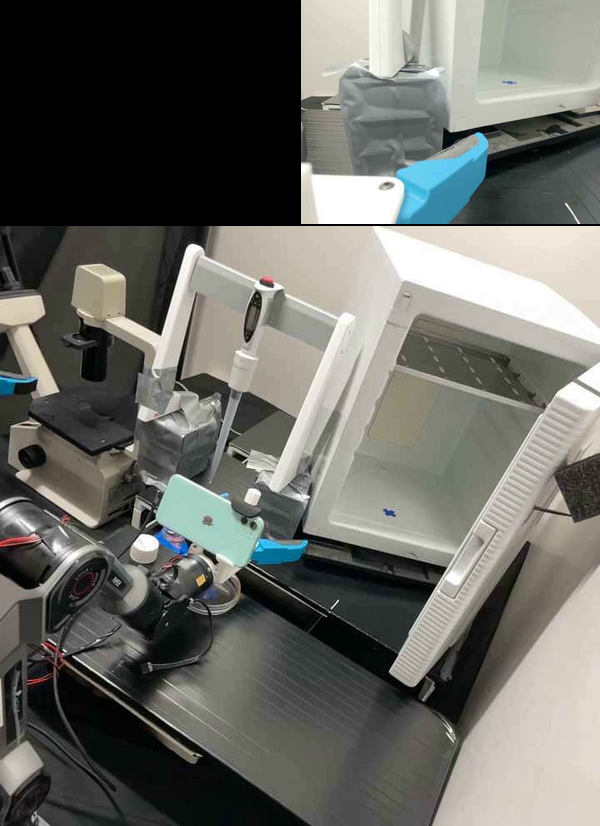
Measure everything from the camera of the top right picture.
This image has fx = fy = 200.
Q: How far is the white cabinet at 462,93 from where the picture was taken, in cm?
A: Approximately 23.0 centimetres.
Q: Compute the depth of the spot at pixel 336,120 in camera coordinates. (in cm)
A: Around 36.7 centimetres.
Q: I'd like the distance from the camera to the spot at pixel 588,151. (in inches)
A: I'd estimate 11.4 inches.
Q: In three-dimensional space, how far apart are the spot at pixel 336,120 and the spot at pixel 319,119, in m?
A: 0.032 metres
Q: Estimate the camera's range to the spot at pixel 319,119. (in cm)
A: The depth is 36.9 centimetres.
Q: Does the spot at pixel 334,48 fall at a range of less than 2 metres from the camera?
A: Yep
